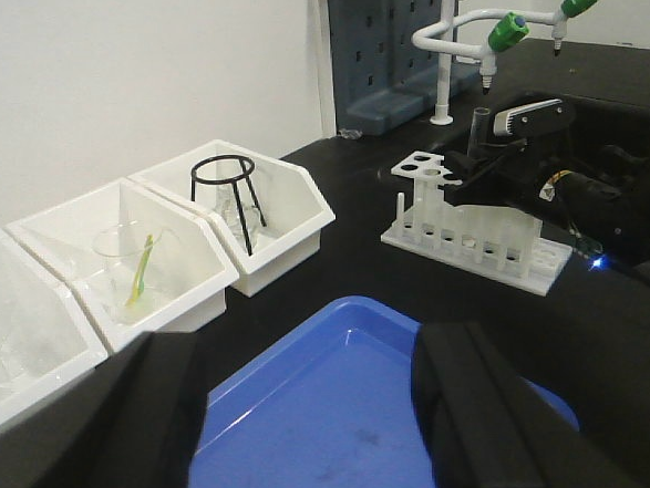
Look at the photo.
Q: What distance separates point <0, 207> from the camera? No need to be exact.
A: approx. 679 millimeters
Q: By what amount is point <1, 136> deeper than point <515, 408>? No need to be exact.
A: approx. 558 millimeters
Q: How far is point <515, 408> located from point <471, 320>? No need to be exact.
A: approx. 542 millimeters
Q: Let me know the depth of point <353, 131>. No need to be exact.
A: approx. 1056 millimeters
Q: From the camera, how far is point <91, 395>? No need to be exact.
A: approx. 91 millimeters
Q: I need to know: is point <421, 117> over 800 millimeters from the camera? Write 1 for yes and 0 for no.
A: 1
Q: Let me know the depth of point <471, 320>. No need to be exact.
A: approx. 616 millimeters
